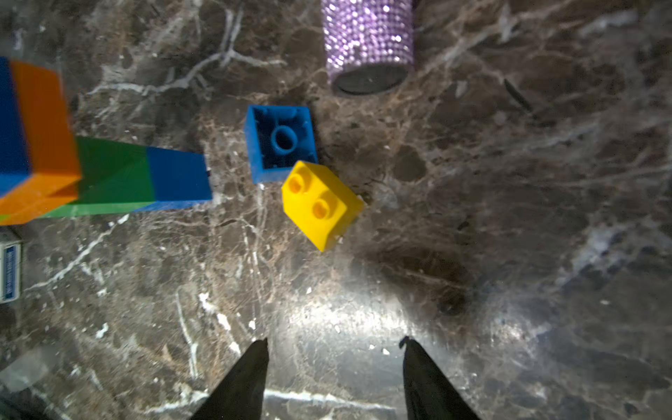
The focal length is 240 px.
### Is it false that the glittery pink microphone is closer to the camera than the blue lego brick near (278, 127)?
No.

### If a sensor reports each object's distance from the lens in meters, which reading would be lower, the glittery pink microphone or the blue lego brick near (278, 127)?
The glittery pink microphone.

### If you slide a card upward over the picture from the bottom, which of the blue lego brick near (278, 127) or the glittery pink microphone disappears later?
The glittery pink microphone.

